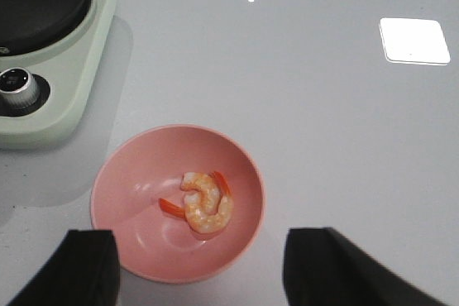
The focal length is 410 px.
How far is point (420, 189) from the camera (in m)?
0.376
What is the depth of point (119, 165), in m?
0.340
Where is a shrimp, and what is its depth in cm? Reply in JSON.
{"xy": [204, 222], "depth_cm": 34.6}
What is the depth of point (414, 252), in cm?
34.4
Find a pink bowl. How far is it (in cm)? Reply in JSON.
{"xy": [160, 249], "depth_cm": 34.1}
